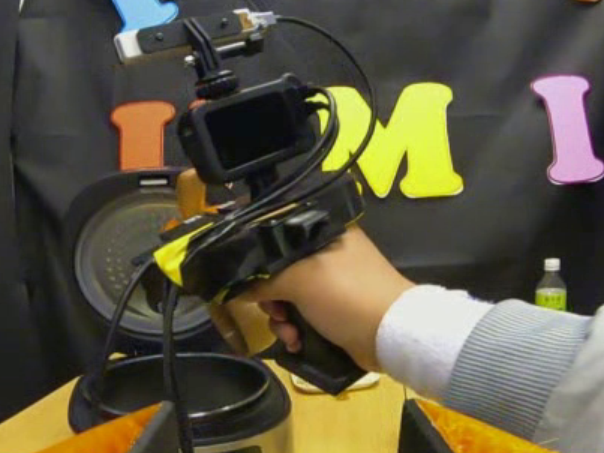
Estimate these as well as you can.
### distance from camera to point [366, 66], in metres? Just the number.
1.079

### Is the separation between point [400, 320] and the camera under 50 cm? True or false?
True.

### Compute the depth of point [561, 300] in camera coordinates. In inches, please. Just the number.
31.8

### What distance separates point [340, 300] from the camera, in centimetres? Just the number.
25.7

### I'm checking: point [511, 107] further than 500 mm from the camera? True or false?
True.

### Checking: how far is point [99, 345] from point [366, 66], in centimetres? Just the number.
100.5

